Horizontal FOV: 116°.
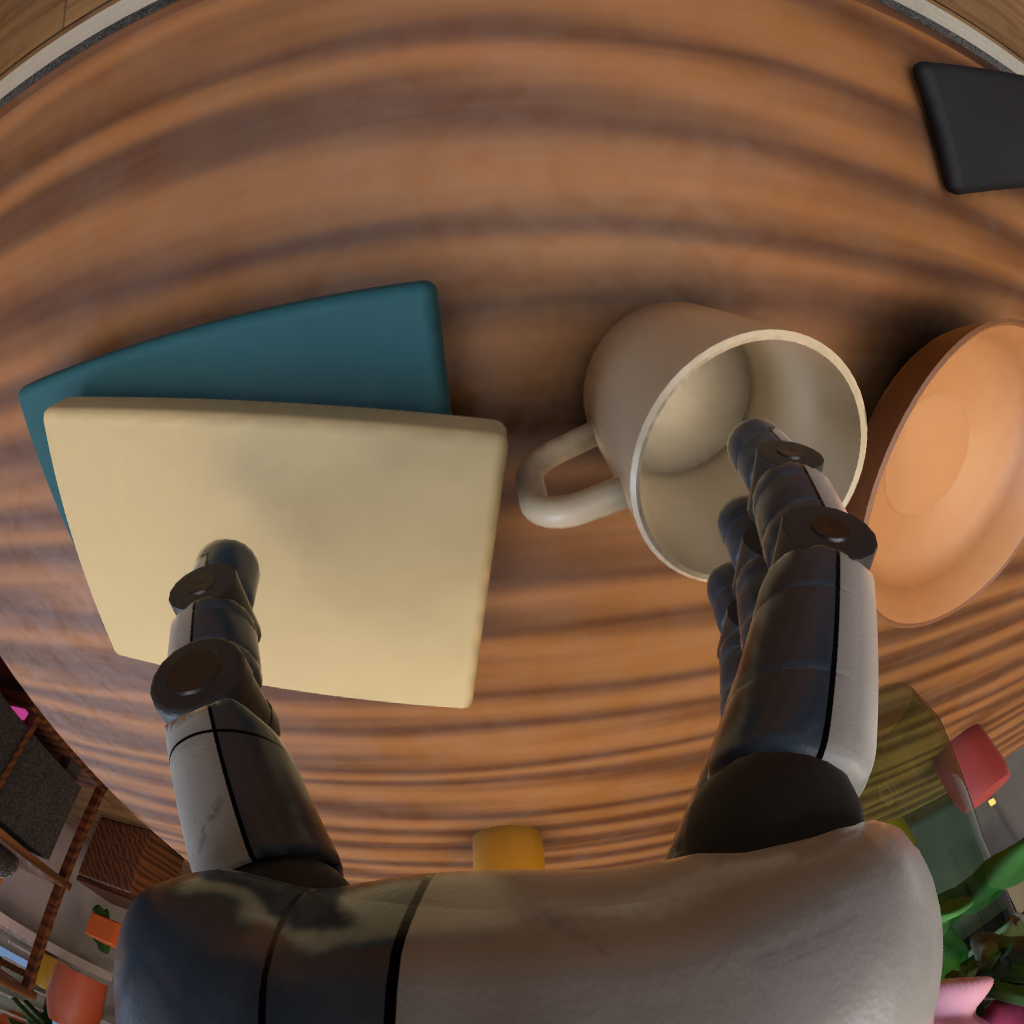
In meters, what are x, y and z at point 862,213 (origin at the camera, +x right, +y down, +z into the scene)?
(0.177, -0.151, 0.182)

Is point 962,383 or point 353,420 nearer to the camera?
point 353,420

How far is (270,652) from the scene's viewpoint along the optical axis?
0.207m

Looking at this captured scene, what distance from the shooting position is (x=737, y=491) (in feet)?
0.687

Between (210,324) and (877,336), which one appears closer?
(210,324)

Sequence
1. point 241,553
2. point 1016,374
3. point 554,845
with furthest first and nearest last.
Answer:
1. point 554,845
2. point 1016,374
3. point 241,553

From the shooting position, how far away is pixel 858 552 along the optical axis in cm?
6.5

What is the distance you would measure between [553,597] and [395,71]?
0.902 ft

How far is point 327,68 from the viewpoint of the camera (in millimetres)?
145

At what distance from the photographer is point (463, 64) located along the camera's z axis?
0.493ft

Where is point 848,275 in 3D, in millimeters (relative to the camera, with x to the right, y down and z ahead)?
(171, -120, 198)

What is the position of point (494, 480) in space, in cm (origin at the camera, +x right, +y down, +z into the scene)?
(-0.6, -1.1, 17.3)

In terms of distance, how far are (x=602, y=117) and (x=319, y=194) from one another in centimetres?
12.3

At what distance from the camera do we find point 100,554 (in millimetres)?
177

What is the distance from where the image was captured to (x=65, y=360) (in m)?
0.191

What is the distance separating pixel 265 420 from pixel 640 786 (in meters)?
0.418

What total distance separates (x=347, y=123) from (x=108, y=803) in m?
2.536

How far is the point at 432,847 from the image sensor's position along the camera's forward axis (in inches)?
17.38

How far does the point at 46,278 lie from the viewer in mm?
168

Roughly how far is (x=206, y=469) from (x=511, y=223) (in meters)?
0.155

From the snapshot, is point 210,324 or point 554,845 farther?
point 554,845

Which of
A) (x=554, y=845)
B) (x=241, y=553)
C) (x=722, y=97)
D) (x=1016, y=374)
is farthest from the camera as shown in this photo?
(x=554, y=845)

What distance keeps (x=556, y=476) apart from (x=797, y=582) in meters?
0.186
